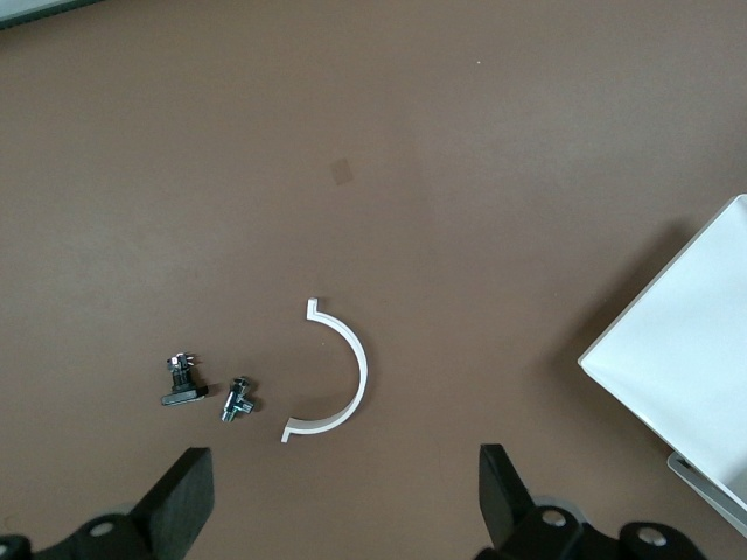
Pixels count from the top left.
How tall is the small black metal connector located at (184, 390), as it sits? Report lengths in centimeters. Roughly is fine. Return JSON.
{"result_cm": 2}

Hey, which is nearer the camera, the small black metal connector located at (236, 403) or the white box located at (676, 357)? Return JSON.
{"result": "white box"}

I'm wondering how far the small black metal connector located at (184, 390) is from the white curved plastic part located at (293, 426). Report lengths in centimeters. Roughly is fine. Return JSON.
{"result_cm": 15}

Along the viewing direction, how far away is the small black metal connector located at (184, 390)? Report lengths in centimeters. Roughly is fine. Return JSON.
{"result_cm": 60}

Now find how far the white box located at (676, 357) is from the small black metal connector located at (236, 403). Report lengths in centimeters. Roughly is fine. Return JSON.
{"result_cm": 54}

